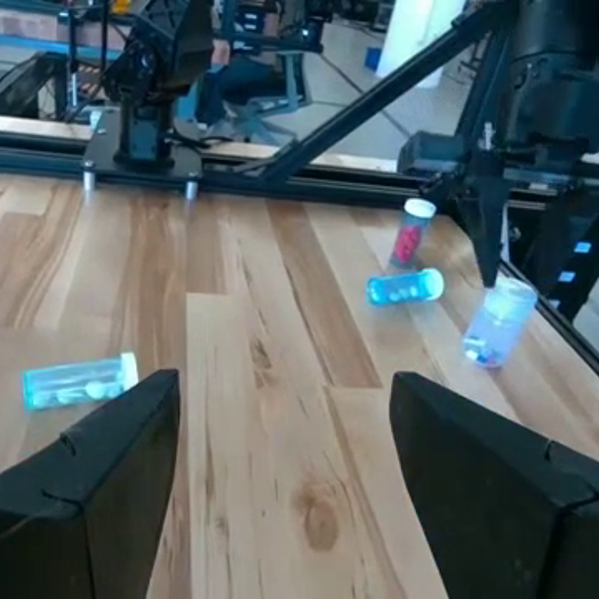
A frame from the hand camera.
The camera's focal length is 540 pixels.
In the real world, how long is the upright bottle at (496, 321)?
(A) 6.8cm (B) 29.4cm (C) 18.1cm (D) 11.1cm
(A) 6.8cm

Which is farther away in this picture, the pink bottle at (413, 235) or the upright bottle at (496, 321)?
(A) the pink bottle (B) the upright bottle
(A) the pink bottle

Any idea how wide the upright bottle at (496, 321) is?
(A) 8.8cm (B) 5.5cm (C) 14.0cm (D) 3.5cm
(D) 3.5cm

